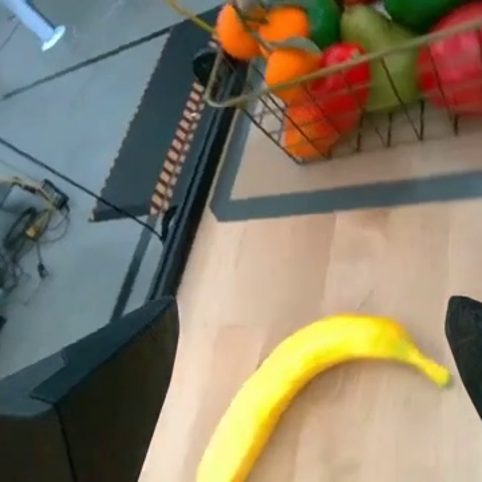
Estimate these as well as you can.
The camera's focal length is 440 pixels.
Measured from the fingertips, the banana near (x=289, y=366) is 7.8 inches away.
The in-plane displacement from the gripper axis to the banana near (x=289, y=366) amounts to 0.1 inches to the right and 4.9 inches down.
